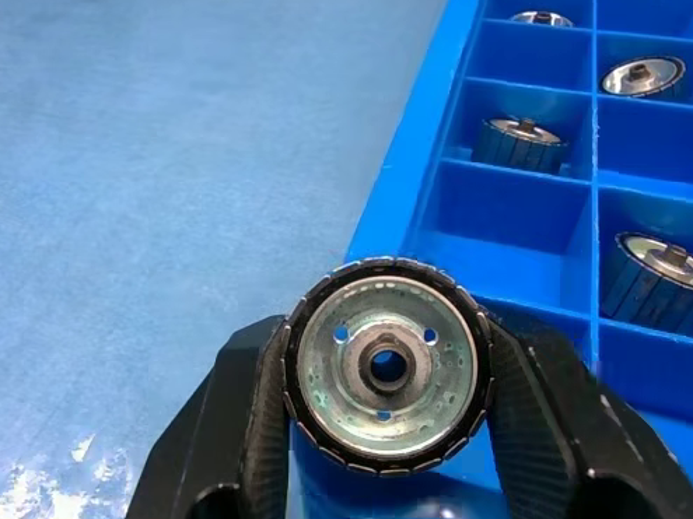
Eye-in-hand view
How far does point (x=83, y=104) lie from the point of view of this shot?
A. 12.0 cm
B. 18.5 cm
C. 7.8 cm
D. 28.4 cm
D
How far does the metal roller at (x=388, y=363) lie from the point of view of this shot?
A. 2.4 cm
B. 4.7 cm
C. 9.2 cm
C
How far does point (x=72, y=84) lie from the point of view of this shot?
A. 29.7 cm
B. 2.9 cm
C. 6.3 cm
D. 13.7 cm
A
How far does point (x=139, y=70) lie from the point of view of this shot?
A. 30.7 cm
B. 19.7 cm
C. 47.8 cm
A
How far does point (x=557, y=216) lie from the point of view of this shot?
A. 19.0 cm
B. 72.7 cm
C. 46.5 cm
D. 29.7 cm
A
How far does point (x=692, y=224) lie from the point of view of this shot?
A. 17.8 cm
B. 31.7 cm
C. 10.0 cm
A
